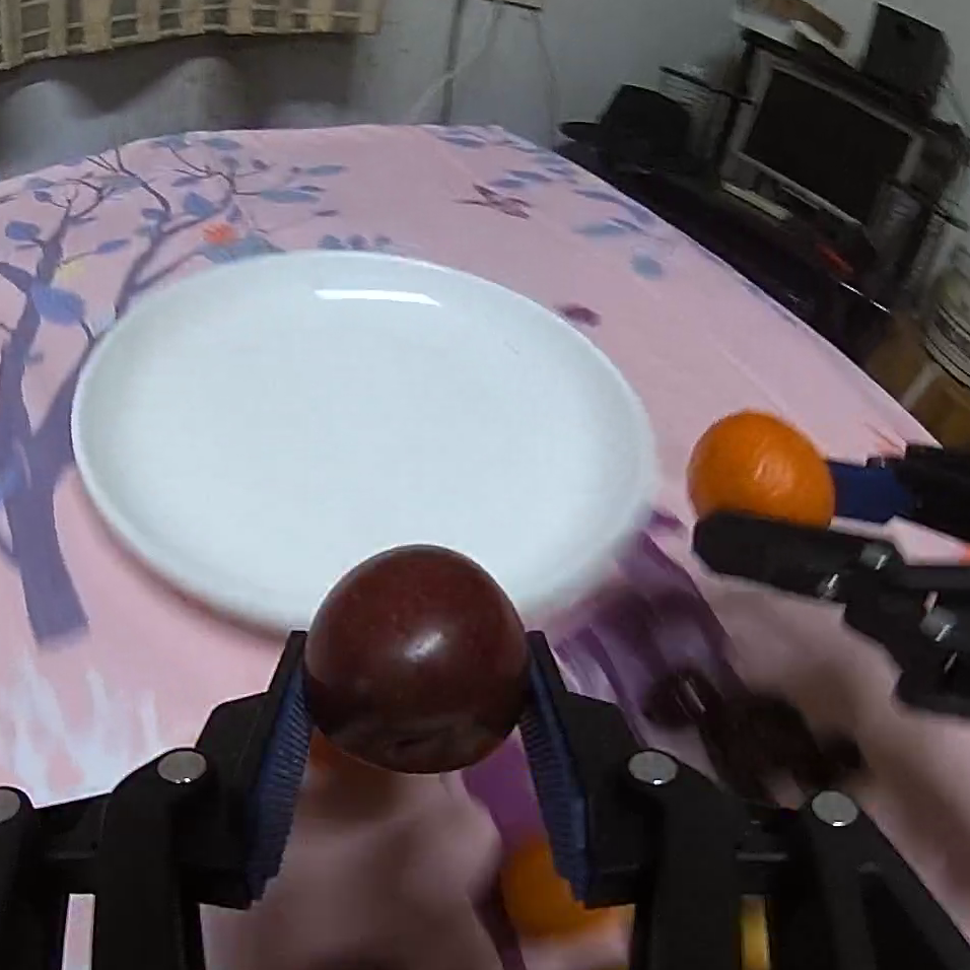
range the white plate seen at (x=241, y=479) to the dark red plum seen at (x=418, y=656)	180 mm.
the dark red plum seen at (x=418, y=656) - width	37 mm.
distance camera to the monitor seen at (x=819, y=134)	1048 mm.
